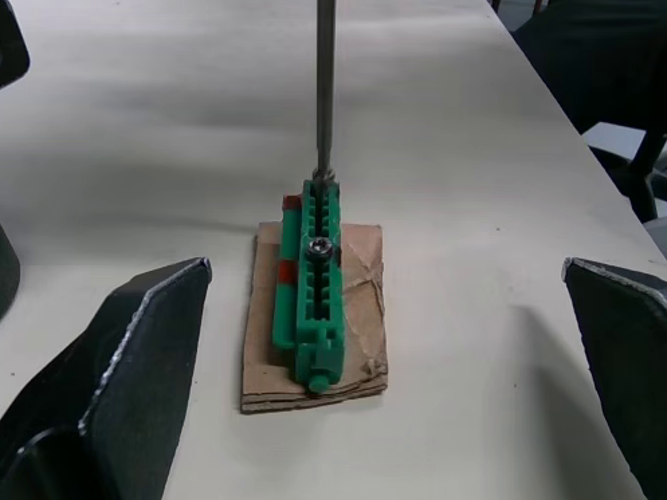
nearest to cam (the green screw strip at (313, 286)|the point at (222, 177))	the green screw strip at (313, 286)
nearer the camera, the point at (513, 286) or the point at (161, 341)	the point at (161, 341)
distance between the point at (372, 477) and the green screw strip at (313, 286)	0.035 m
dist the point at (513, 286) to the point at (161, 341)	0.080 m
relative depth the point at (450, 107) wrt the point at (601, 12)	-0.617 m
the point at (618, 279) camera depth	0.082 m
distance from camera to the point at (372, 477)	0.091 m
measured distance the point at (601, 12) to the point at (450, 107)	0.792 m
